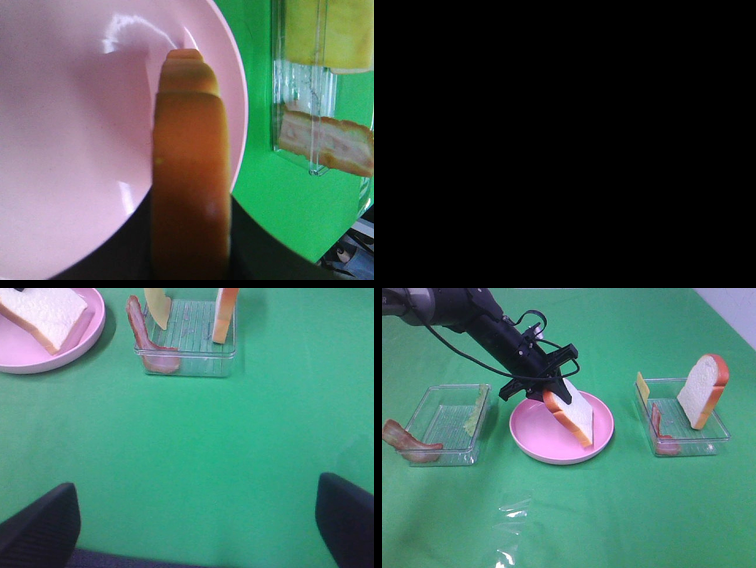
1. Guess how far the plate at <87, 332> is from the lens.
About 0.486 m
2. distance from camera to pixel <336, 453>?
About 0.363 m
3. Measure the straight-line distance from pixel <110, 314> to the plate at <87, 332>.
About 0.056 m
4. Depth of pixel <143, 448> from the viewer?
About 0.379 m
